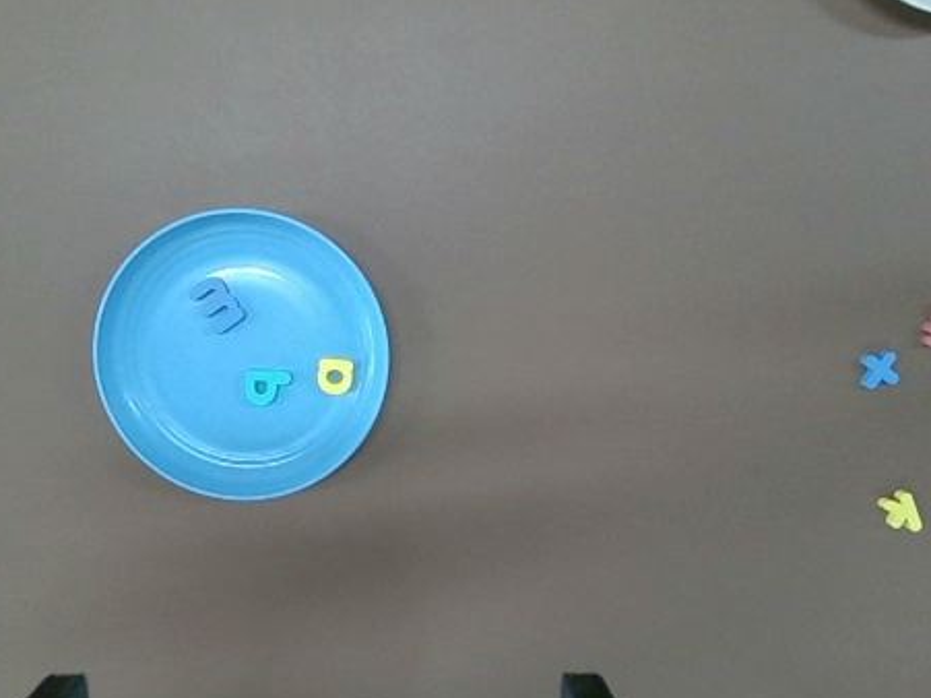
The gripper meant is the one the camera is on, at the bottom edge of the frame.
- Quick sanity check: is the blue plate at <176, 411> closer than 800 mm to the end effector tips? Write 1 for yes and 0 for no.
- 1
